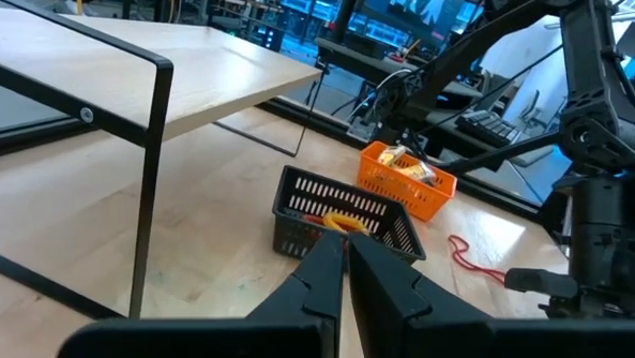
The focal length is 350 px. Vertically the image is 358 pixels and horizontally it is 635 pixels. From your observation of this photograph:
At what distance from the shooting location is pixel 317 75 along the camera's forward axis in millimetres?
499

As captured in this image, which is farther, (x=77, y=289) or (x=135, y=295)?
(x=77, y=289)

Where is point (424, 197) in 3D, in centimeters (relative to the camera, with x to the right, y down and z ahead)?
(15.8, 2.8, 51.7)

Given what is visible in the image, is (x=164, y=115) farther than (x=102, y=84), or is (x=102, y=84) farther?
(x=102, y=84)

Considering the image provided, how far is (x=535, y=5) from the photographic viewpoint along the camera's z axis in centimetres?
45.4

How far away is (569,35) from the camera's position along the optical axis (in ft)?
1.363

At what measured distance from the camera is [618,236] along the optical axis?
0.326m

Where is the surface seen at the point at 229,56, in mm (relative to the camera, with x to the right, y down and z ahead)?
(-100, -140, 393)

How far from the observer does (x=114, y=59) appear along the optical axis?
244 mm

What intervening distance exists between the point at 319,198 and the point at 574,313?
10.99 inches

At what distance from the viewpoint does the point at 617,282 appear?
1.029 feet

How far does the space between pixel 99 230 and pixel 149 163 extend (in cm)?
17.2

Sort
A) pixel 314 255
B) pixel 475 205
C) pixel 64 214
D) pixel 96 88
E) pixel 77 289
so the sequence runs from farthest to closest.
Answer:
pixel 475 205, pixel 64 214, pixel 77 289, pixel 96 88, pixel 314 255

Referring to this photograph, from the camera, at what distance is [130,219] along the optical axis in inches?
12.78

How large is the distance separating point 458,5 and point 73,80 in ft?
5.329

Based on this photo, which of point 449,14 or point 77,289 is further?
point 449,14

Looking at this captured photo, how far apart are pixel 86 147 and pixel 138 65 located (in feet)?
0.712

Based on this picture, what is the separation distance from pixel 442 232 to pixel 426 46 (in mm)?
1159

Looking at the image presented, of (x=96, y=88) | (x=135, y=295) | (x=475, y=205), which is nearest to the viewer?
(x=96, y=88)

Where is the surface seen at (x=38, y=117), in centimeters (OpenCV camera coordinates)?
(-32.8, -7.2, 39.6)

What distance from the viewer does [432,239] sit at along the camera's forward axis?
1.625ft

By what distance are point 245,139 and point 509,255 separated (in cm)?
45.6

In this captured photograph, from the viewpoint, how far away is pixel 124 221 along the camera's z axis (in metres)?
0.319
